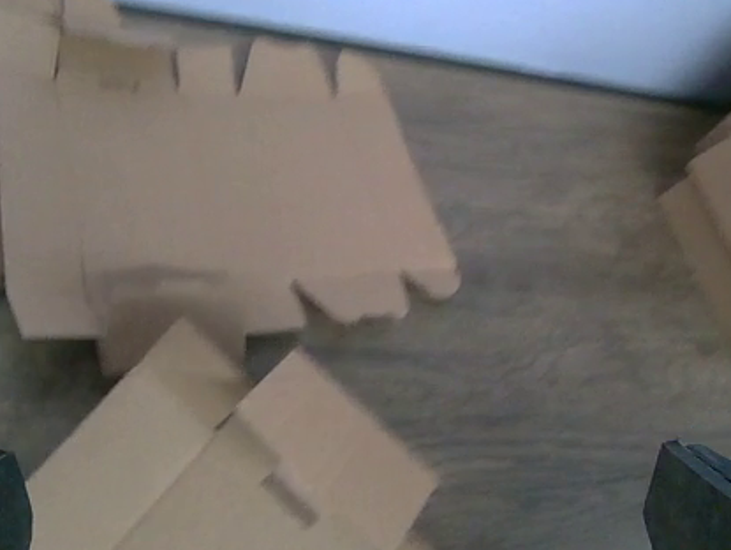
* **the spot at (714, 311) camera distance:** 660 mm
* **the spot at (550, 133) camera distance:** 696 mm
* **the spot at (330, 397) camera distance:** 314 mm
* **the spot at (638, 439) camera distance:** 554 mm
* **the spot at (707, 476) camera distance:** 85 mm
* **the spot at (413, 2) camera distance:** 632 mm
